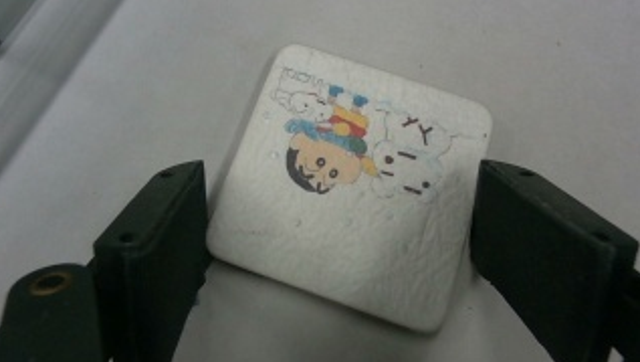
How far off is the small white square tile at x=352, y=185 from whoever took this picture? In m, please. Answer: ~0.111 metres
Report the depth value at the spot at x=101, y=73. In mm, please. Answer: ~116 millimetres
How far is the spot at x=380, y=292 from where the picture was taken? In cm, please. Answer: ~10.5 centimetres
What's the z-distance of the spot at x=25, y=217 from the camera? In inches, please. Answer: ~4.2 inches
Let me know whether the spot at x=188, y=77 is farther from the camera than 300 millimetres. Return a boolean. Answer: false
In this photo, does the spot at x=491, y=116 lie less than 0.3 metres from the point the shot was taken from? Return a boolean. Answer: true
